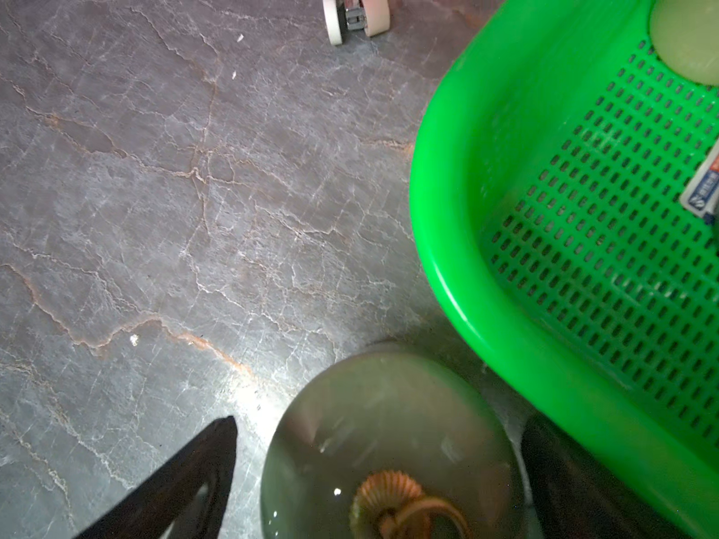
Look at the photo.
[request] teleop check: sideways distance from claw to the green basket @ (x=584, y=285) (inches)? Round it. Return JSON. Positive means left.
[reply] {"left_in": -5}
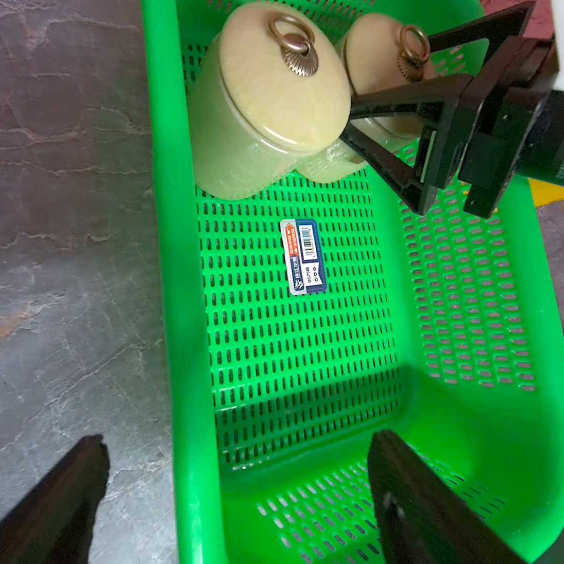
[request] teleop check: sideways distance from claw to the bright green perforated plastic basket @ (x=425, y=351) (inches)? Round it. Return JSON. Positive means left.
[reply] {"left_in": -6}
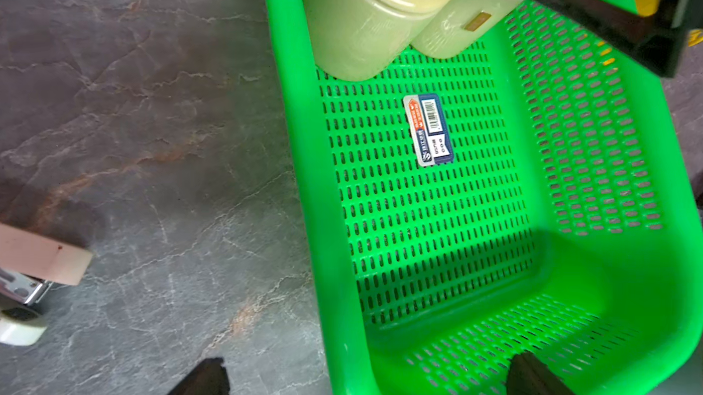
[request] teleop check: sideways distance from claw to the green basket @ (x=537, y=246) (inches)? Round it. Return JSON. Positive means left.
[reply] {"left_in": -6}
